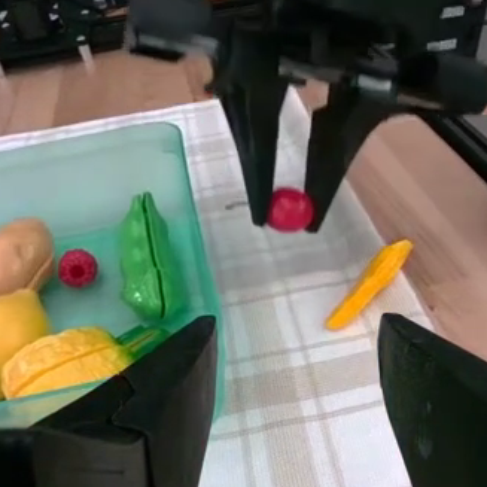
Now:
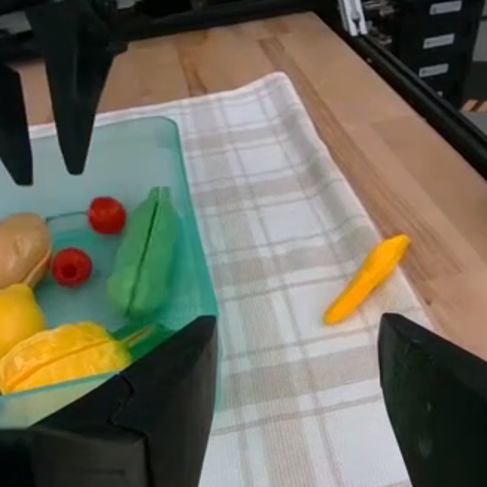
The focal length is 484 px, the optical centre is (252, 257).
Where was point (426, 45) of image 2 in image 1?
[429, 50]
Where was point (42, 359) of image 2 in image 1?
[46, 364]
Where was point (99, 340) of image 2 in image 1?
[102, 345]
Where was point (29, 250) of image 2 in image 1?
[32, 256]
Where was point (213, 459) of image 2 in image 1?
[216, 464]
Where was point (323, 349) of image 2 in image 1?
[326, 354]
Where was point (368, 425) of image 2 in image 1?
[371, 430]
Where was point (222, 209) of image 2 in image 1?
[226, 214]
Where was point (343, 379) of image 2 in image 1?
[346, 384]
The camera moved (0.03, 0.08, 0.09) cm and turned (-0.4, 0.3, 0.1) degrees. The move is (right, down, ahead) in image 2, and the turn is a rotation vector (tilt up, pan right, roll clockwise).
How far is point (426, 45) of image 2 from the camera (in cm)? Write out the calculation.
In image 1: (429, 50)
Lens distortion: small
Without the rotation = (429, 50) rotated by (0.4, -0.3, -0.1) degrees = (426, 46)
Shift in y = 46 - 45 = 1 px, too small to triangulate
Estimated depth ~ 67.5 cm
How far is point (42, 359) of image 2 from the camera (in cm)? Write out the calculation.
In image 1: (46, 364)
Lens distortion: small
Without the rotation = (46, 364) rotated by (0.4, -0.3, -0.1) degrees = (44, 361)
Shift in x = 44 - 42 = 2 px, too small to triangulate
Estimated depth ~ 20.3 cm
